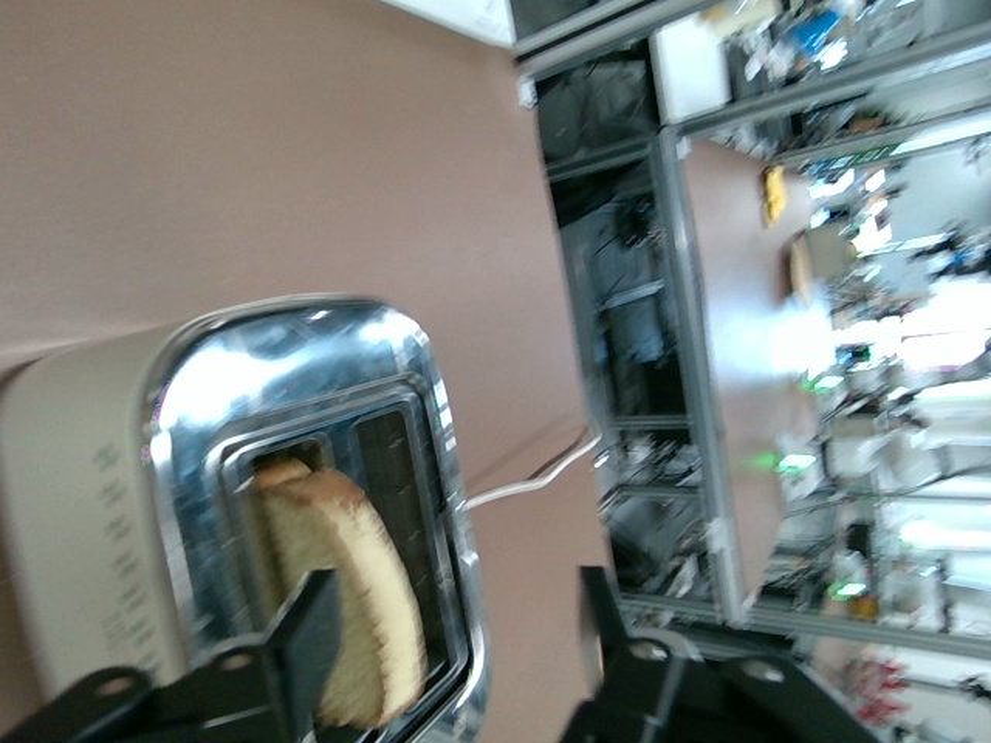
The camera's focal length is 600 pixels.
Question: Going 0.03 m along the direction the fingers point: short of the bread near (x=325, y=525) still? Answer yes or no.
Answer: Yes

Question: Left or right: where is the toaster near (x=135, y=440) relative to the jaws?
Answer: Left!

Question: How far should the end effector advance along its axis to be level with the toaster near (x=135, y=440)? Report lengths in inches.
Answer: 1.5 in in the pointing direction.

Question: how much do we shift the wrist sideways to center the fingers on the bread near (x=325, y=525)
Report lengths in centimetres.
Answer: Something like 4.8 cm to the left.

